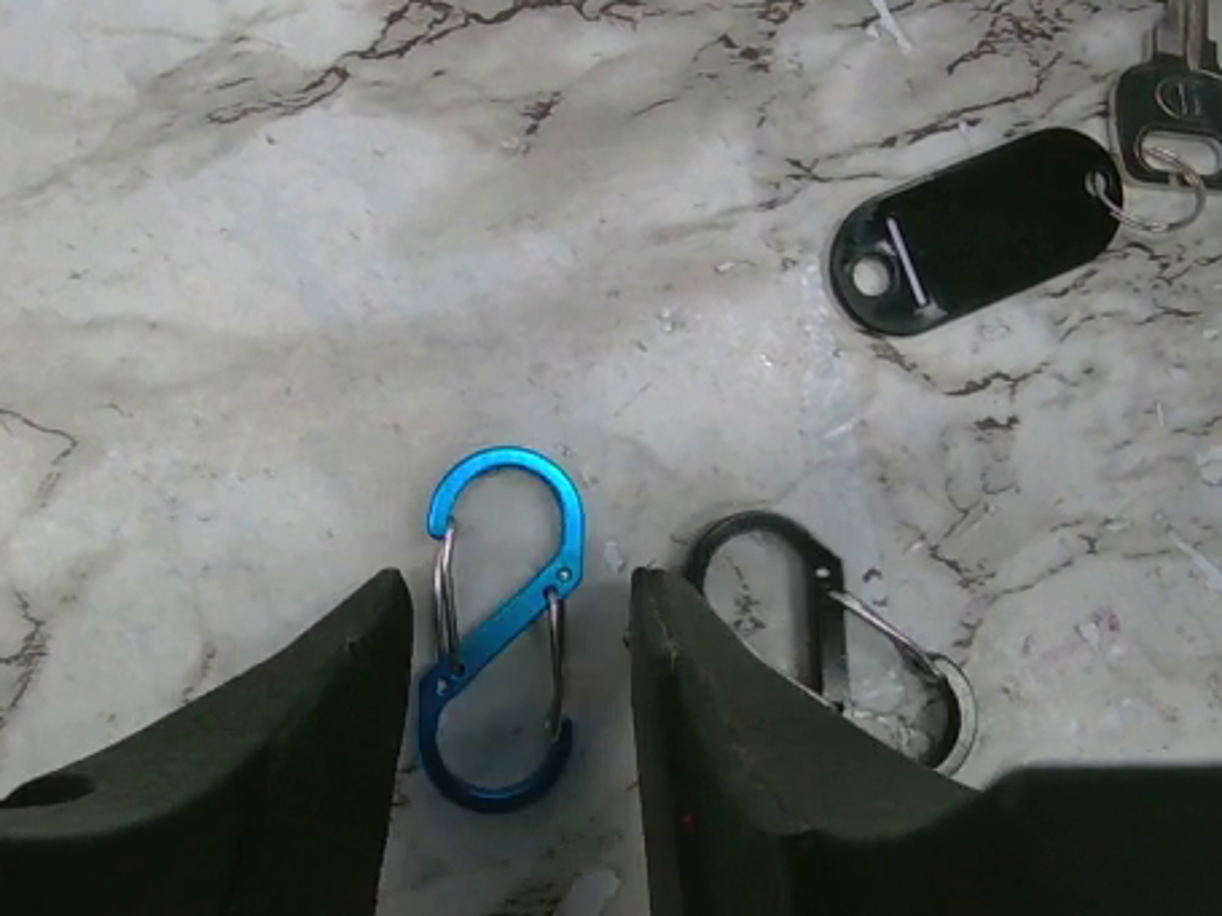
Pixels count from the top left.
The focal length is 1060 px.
1. If the blue clip at (457, 664) and the black key tag at (1011, 218) swapped places, which one would move rightward in the picture, the blue clip at (457, 664) or the black key tag at (1011, 218)?
the blue clip
2. If you scatter-plot the objects' pixel coordinates on matplotlib's default y-up axes without inverting them, which of the blue clip at (457, 664) or the black key tag at (1011, 218) is plotted lower?
the black key tag
3. Would a left-to-right scan of this photo reach the blue clip at (457, 664) before the black key tag at (1011, 218)?
yes
